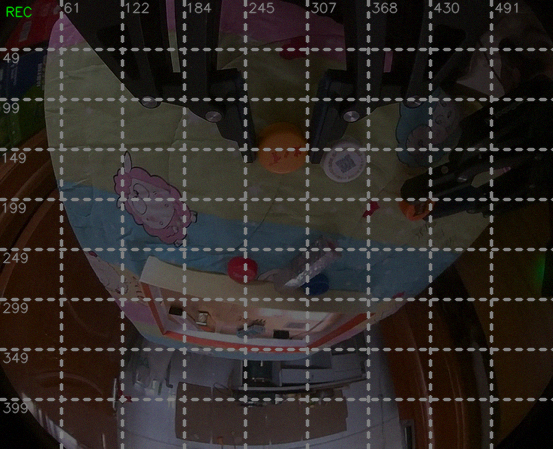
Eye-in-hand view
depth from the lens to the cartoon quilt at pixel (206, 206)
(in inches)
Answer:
6 inches
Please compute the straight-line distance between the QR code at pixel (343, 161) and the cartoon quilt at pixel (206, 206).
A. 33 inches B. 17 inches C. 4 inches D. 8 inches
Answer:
C.
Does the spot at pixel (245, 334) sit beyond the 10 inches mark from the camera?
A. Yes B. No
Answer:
A.
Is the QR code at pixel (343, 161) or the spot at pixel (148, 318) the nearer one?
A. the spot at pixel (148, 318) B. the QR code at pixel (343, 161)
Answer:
B.
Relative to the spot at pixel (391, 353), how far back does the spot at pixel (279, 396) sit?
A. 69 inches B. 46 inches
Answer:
B.
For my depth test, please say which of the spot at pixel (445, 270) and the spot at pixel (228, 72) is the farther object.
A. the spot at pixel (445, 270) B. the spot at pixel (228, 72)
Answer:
A.
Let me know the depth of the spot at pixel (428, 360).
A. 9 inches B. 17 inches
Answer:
A.
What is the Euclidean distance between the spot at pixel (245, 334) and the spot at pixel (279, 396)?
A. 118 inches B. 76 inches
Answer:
B.
